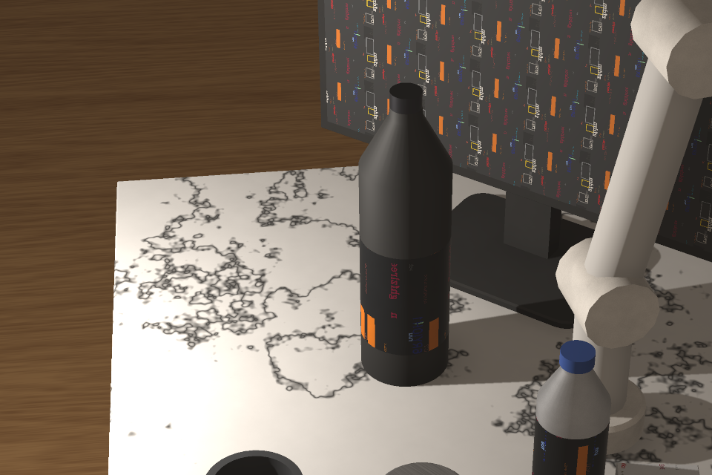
From where the picture was taken, pixel [308, 418] is about 1.62 m away.
The estimated depth of the bottle at pixel [572, 416] from the camera is 1.43 m.
The distance from the camera to the monitor at pixel [512, 125] is 1.74 m.
